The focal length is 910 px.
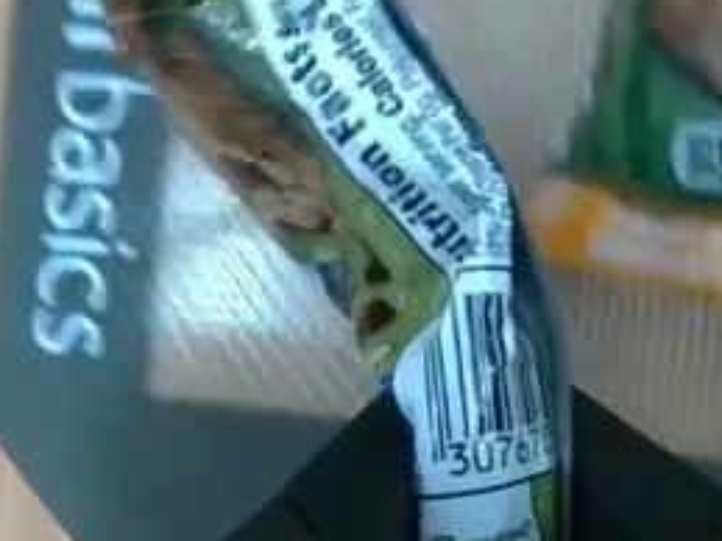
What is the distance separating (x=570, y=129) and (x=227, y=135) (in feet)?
0.157

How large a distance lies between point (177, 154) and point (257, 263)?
0.064 feet

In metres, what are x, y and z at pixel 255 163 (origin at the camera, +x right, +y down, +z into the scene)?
(-0.011, -0.012, 0.098)

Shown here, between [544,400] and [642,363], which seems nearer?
[544,400]

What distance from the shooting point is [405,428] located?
0.286 ft

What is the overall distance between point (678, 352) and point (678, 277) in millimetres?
22

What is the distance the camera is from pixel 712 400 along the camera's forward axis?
0.118 meters

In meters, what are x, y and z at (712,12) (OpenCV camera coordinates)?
(0.036, -0.027, 0.091)

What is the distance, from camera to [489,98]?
123 mm

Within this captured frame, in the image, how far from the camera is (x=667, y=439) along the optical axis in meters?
0.119

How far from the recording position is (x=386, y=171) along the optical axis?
88 mm

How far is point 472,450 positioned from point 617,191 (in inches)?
1.54

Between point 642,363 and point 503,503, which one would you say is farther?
point 642,363

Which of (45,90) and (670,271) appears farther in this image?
(45,90)

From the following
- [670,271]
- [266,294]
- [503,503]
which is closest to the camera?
[503,503]

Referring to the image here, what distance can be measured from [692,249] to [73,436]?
0.090 metres

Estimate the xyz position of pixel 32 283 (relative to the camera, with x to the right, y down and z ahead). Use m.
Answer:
(-0.048, 0.002, 0.134)

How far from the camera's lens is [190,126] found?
10.5cm

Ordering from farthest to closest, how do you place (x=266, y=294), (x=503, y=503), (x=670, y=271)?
1. (x=266, y=294)
2. (x=670, y=271)
3. (x=503, y=503)

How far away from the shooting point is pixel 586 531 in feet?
0.257

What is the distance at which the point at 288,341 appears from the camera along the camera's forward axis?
0.128 metres

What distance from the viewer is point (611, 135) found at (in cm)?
10.2

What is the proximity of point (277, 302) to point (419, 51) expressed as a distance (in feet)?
0.155
